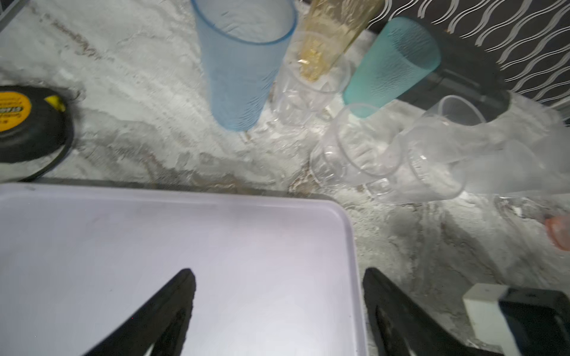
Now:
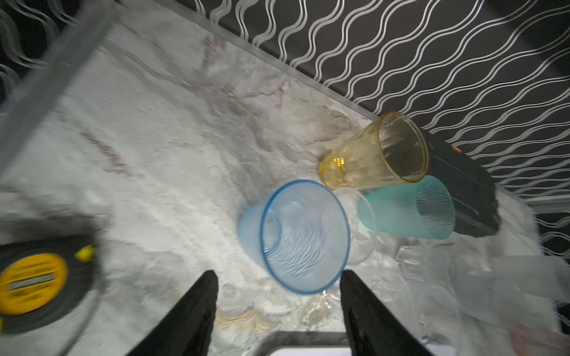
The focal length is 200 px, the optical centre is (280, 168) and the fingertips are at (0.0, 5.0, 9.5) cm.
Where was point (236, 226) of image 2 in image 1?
[210, 104]
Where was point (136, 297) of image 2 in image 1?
[110, 156]
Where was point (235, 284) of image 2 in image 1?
[212, 154]
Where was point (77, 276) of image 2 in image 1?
[43, 111]
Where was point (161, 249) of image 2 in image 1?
[134, 119]
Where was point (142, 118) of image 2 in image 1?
[110, 15]
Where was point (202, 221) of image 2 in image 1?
[174, 99]
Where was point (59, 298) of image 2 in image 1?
[24, 125]
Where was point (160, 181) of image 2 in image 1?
[130, 64]
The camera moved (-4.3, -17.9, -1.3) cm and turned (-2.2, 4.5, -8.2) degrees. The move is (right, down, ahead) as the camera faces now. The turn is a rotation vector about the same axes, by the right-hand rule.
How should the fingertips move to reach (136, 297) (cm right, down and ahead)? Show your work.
Match in image 1: (110, 156)
Lens distortion: small
Corrected for the turn = (110, 156) rotated by (2.2, -4.5, 8.2) degrees = (84, 120)
Disparity in y = 120 - 297 = -177 px
Pixels from centre = 120 - 168 = -48 px
Depth = (focal length × move down - pixels from centre × move ahead) / disparity = (200 × (-17.9) - (-48) × (-1.3)) / (-177) = (-3580 - 62.4) / (-177) = -3642.4 / (-177) = 20.6 cm
Right of the camera ≈ -14.9 cm
Down from the camera ≈ 12.5 cm
Offset = (right, down, depth) - fingertips = (-14.9, 12.5, 20.6) - (0.0, 5.0, 9.5) = (-14.9, 7.5, 11.1) cm
Between the fingers? no
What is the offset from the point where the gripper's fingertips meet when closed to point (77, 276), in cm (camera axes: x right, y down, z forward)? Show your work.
Match in image 1: (43, 111)
Lens distortion: small
Corrected for the turn = (43, 111) rotated by (2.2, -4.5, 8.2) degrees = (10, 57)
Disparity in y = 57 - 276 = -219 px
Pixels from centre = 57 - 168 = -111 px
Depth = (focal length × move down - pixels from centre × move ahead) / disparity = (200 × (-17.9) - (-111) × (-1.3)) / (-219) = (-3580 - 144.3) / (-219) = -3724.3 / (-219) = 17.0 cm
Right of the camera ≈ -17.3 cm
Down from the camera ≈ 8.7 cm
Offset = (right, down, depth) - fingertips = (-17.3, 8.7, 17.0) - (0.0, 5.0, 9.5) = (-17.3, 3.7, 7.5) cm
Between the fingers? no
